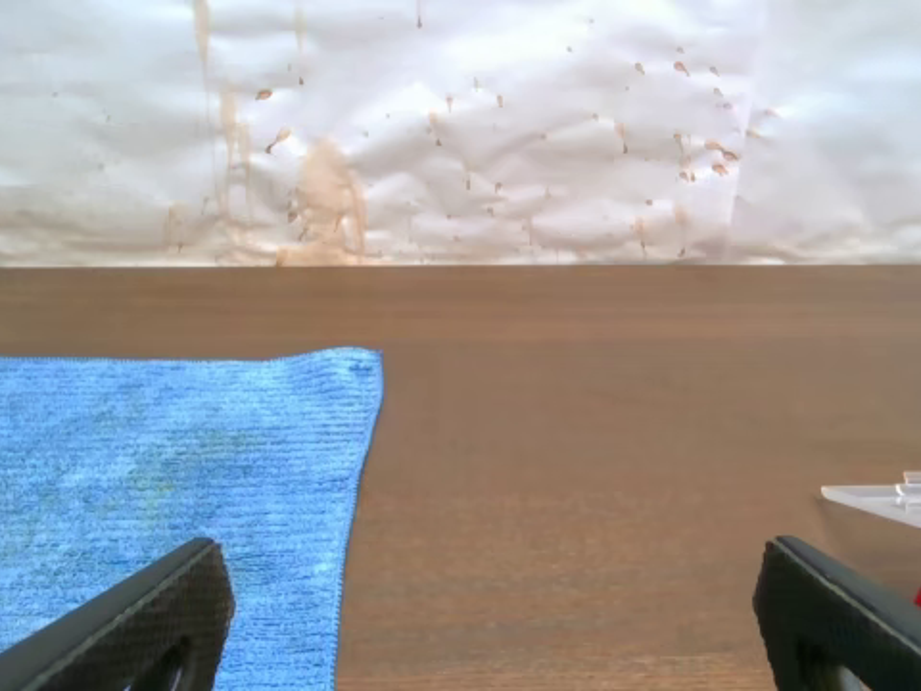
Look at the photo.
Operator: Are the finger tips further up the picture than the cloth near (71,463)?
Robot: no
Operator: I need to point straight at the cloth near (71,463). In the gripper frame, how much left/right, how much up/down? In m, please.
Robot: 0.245 m to the left, 0.142 m down
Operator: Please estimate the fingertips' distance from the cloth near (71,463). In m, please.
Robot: 0.346 m
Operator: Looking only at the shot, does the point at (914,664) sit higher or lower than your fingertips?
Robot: lower
